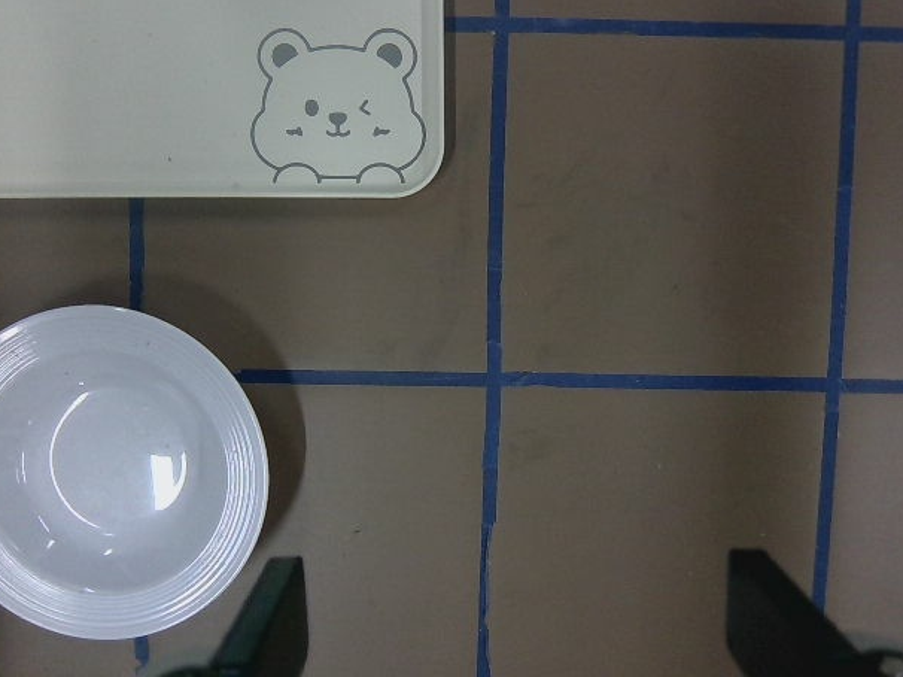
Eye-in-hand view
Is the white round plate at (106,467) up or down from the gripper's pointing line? Shift down.
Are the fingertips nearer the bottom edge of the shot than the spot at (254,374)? Yes.
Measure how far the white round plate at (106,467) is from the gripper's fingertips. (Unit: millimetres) About 408 millimetres straight-line.
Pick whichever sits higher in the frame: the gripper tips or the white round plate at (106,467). In the frame, the white round plate at (106,467) appears higher than the gripper tips.
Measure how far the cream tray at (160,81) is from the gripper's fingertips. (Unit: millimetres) About 424 millimetres straight-line.
